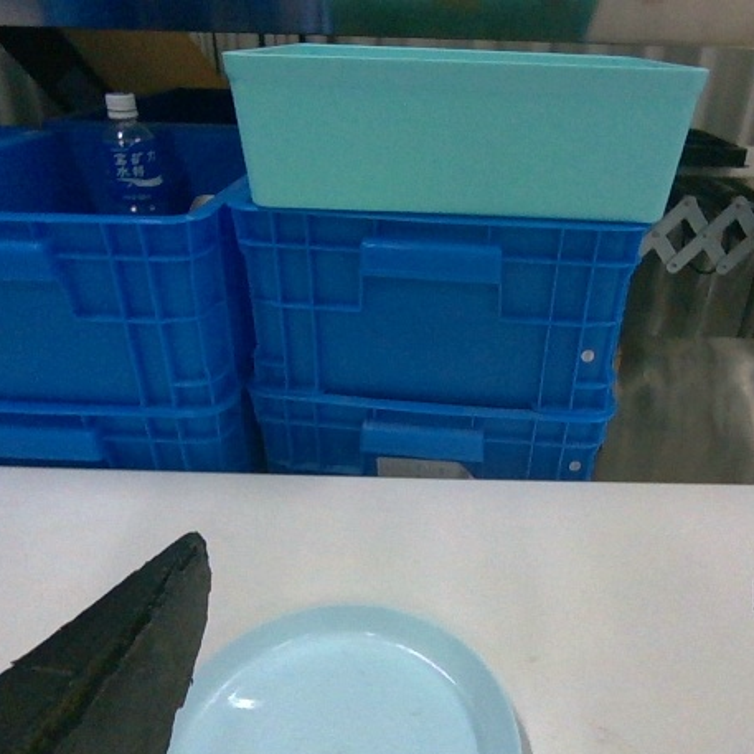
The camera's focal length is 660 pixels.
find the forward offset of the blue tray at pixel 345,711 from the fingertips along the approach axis 14.9 centimetres or so.
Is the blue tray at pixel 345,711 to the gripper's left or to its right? Hmm, left.
